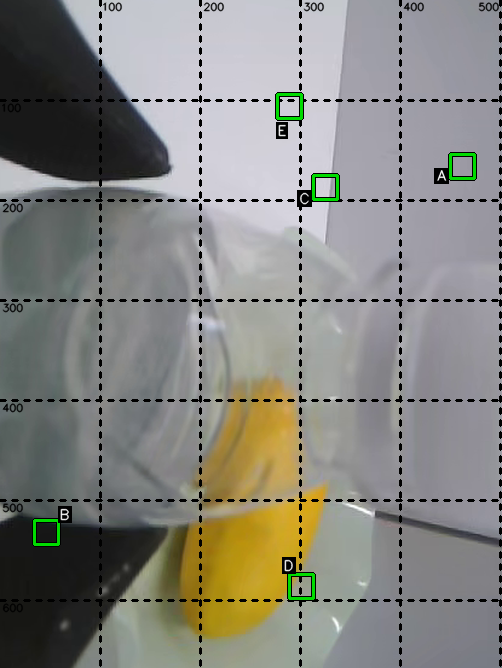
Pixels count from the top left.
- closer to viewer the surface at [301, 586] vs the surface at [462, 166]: The surface at [301, 586].
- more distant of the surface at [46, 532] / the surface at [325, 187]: The surface at [325, 187].
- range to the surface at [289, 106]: 33.9 centimetres.
